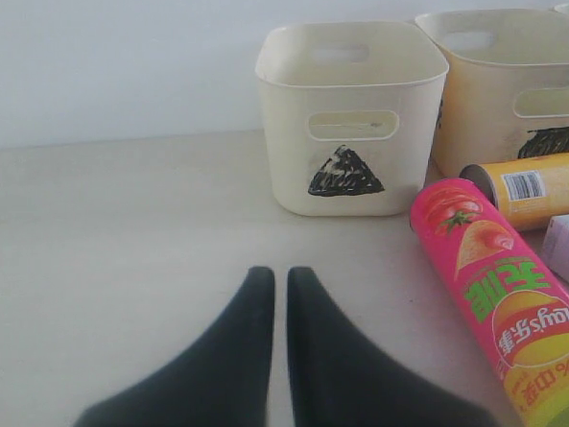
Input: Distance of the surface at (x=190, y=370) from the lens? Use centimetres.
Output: 6.9
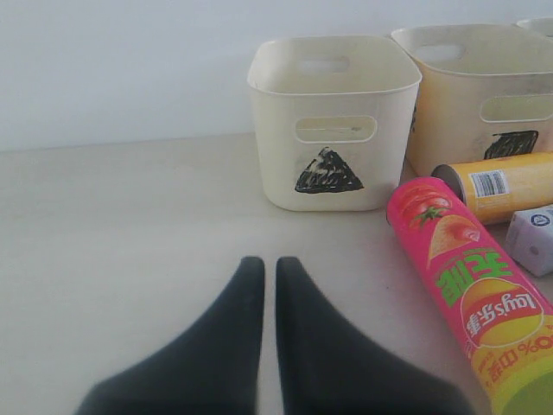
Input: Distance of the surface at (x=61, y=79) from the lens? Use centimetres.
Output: 60.4
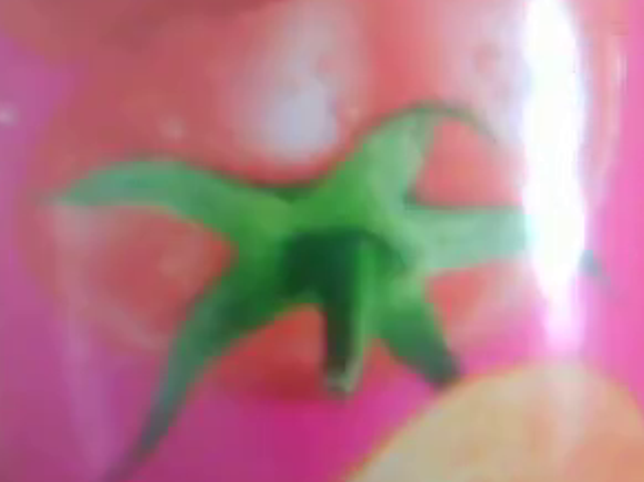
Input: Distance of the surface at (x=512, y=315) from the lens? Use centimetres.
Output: 8.3
